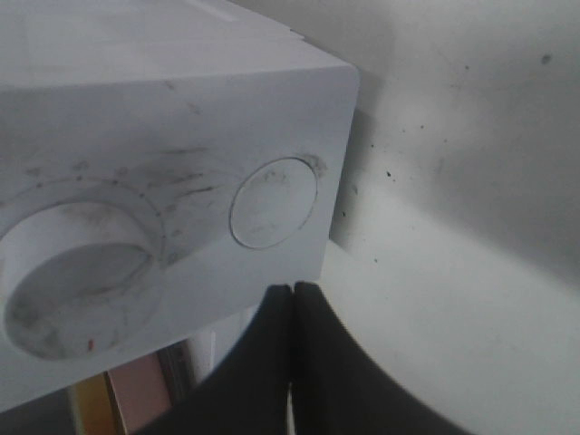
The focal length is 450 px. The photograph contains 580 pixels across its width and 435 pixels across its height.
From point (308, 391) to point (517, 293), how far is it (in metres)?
0.088

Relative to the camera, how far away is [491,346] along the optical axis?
0.497ft

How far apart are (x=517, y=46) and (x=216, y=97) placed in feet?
0.266

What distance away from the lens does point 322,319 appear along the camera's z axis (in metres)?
0.096

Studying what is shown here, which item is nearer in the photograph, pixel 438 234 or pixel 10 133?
pixel 10 133

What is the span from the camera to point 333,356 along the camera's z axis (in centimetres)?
8.2

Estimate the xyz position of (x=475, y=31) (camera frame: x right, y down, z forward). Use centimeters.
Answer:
(5.3, -4.8, 13.0)

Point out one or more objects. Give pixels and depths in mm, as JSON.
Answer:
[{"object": "round button", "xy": [275, 203], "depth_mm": 150}]

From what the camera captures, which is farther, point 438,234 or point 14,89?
point 438,234

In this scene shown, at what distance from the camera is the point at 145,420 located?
9.92 inches

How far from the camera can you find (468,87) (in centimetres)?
13.6

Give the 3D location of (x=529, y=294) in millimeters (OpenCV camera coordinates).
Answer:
(71, 28, 136)

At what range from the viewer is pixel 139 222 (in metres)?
0.121

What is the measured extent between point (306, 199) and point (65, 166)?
80mm

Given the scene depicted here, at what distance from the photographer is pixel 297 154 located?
5.72 inches

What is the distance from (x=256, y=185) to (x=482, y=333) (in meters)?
0.091

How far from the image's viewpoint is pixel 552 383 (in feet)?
0.449

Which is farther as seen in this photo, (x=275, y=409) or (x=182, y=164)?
(x=182, y=164)
